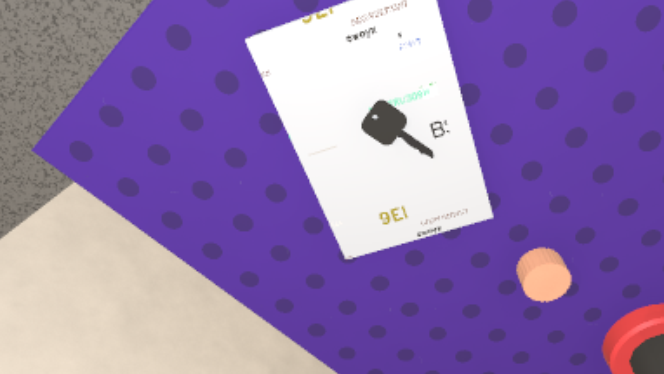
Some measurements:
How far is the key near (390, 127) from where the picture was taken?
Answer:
13.2 inches or so.
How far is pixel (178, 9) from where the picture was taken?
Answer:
13.0 inches or so.
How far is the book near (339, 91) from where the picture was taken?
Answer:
13.1 inches or so.
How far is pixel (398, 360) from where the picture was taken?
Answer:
17.7 inches or so.
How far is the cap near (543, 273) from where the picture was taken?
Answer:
14.4 inches or so.
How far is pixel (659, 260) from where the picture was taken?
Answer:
14.7 inches or so.
